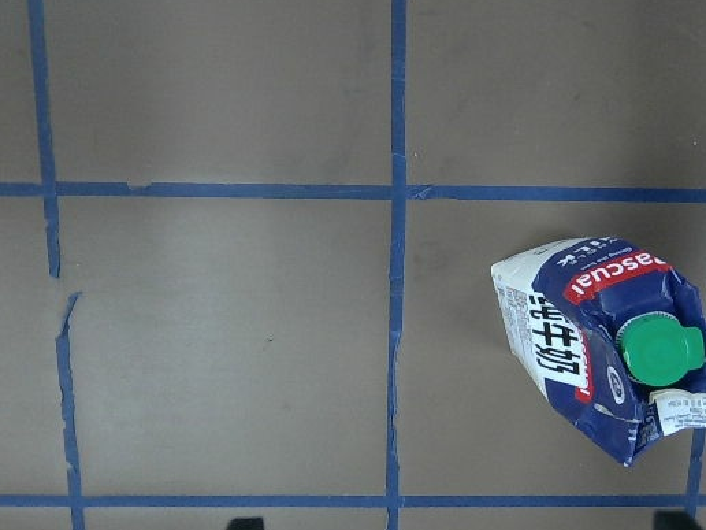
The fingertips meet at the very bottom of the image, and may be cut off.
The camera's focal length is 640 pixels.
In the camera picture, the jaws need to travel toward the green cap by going up.
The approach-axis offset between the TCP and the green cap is 0.13 metres.
